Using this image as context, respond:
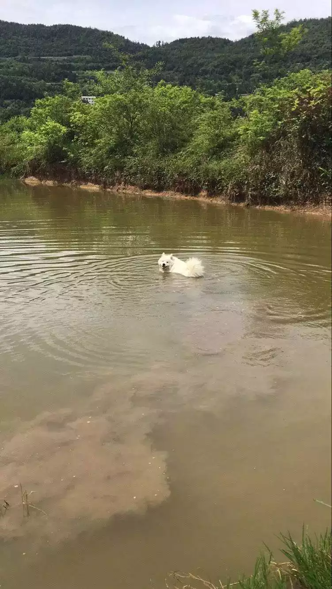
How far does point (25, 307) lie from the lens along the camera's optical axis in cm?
800

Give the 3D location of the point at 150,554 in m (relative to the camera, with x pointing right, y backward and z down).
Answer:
(-0.11, -3.05, 1.93)

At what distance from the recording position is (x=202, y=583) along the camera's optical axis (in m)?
2.82

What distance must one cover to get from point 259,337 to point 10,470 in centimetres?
366

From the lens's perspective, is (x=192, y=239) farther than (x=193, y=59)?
No

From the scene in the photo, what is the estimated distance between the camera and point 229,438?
3.94 m

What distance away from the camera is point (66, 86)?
127 feet

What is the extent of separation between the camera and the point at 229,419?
4.27 m

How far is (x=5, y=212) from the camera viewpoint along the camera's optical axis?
20156 millimetres

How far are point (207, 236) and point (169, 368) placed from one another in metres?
8.29

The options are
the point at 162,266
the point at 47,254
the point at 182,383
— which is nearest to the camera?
the point at 182,383

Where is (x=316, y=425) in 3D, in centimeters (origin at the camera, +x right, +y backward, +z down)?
(76, -208, 67)

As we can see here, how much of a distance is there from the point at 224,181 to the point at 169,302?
1359 cm

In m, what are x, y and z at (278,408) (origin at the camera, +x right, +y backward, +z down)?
(1.07, -3.92, 1.09)

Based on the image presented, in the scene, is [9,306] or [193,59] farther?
[193,59]

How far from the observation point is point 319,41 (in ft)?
150

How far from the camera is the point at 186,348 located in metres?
6.12

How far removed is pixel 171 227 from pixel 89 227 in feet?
10.6

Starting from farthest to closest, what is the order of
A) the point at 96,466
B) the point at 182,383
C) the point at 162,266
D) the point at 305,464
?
the point at 162,266 → the point at 182,383 → the point at 96,466 → the point at 305,464

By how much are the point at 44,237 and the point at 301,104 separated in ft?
37.7

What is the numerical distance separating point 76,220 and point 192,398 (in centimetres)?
1392

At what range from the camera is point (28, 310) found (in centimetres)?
782

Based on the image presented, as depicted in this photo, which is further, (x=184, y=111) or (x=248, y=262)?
(x=184, y=111)
